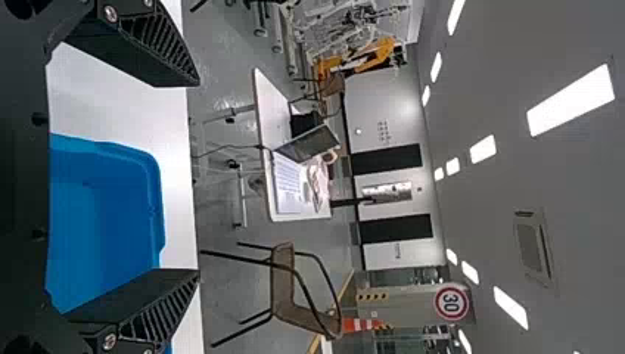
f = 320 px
1. depth from camera for the bin at pixel column 111, row 214
In m, please. Tell me briefly.
It's roughly 0.40m from the lens.
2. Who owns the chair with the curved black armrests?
The photo doesn't show who owns that chair.
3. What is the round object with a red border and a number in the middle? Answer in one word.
Sign
4. From this vantage point, how far off is pixel column 282, row 99 in m? Tell me briefly.
Roughly 1.53m.
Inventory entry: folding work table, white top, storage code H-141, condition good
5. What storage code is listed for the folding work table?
The storage code listed is H-141.
6. Work out how far pixel column 282, row 99 is from the bin at pixel column 111, row 214. In m, please. Tell me briefly.
About 1.21m.
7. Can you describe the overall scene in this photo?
The photo is turned on its side and shows a large indoor workspace with a grey floor and bright rectangular ceiling lights. Tables, chairs and assorted equipment stand around the room, and the black jaws of a gripper are at one edge. A blue plastic container sits on a white surface close to the camera.
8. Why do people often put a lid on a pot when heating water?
A lid traps heat and steam, so the water boils faster.
9. Is pixel column 378, row 186 nearer the camera than pixel column 606, row 42 is? Answer yes or no.
No.
